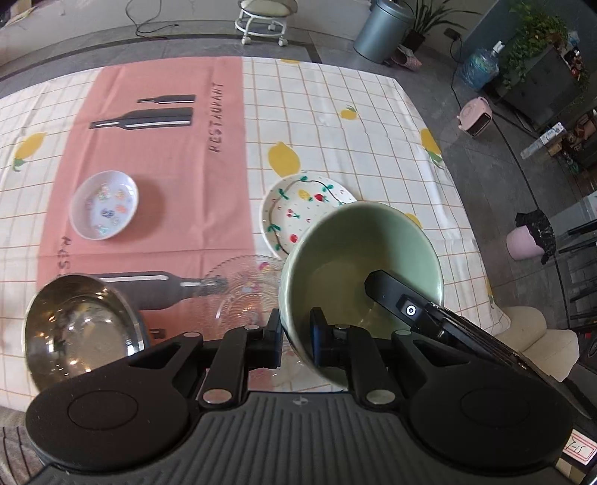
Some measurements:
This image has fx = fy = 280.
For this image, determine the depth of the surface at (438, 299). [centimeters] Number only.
15.1

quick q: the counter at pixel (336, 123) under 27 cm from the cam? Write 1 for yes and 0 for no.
0

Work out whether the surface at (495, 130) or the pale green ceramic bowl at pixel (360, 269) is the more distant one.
surface at (495, 130)

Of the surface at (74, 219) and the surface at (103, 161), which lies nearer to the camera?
surface at (74, 219)

